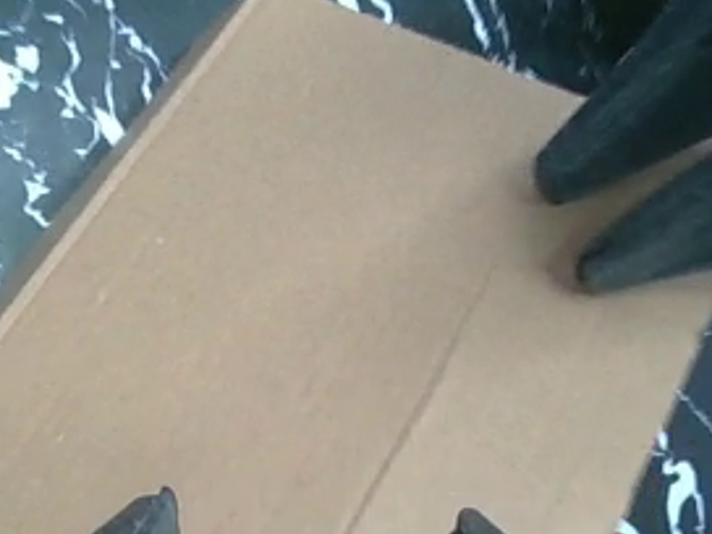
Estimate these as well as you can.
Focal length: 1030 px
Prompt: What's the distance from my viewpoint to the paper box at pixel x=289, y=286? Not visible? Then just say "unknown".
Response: About 9.0 inches.

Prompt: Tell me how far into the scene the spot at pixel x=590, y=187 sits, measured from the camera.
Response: About 9.4 inches.

